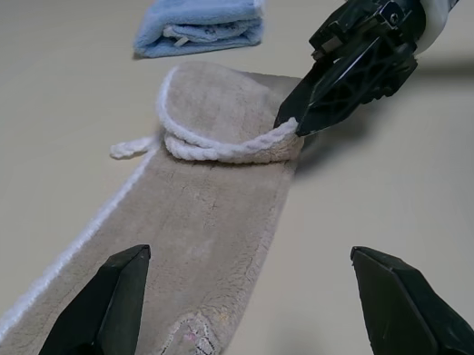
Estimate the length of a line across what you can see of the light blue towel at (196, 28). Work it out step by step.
Physical size ~ 16.1 cm
Endpoints: (139, 28), (262, 28)
Size in pixels = 262 - 139 = 123 px
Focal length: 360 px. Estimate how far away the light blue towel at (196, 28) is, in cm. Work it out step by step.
Distance = focal length * physical size / size in pixels = 360 * 16.1 / 123 = 47.1 cm
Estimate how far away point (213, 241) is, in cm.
22.9
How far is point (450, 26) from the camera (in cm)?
43.7
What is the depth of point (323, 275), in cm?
20.8
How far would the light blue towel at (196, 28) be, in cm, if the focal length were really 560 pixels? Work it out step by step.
Distance = focal length * physical size / size in pixels = 560 * 16.1 / 123 = 73.3 cm
